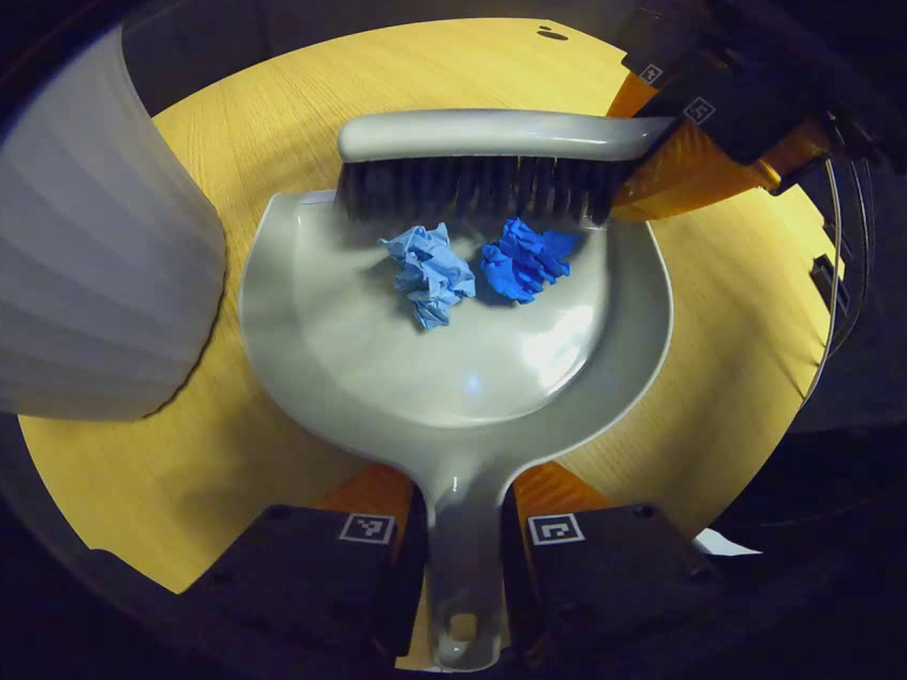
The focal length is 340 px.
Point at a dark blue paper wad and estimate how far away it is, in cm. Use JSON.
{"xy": [523, 258], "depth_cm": 13.9}
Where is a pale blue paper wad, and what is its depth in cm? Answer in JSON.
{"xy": [429, 274], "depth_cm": 13.3}
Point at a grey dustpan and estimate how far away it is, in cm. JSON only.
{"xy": [376, 359], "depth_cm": 14.7}
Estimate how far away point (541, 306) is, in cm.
15.4
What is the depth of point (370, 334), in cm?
14.8
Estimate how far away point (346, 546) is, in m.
0.061
